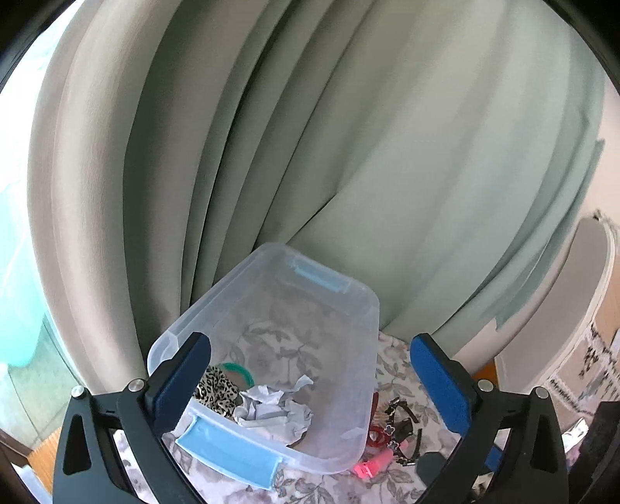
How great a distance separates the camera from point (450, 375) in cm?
6.9

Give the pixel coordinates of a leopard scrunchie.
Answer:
(217, 392)

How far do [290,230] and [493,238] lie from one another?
15.53 inches

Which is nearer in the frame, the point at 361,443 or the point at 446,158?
the point at 361,443

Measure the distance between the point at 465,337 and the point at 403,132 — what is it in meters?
0.485

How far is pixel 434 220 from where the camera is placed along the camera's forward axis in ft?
1.243

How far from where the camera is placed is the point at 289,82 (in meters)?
0.283

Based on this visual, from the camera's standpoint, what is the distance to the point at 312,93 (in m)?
0.315

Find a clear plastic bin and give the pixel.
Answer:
[364, 310]

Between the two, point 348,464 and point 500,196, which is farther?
point 500,196

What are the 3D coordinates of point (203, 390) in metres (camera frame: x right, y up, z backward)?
(-0.117, -0.141, -0.224)

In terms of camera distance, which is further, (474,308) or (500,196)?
(474,308)

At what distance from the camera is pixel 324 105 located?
33.7 centimetres

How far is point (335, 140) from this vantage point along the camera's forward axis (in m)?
0.362

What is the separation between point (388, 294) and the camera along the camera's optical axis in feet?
1.582

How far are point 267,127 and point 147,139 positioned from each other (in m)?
0.212

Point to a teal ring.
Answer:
(236, 368)

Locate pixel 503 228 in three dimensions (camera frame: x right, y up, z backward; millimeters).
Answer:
(359, 68, -323)

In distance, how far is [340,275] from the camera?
0.392m

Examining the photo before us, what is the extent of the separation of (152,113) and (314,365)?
44.1 cm
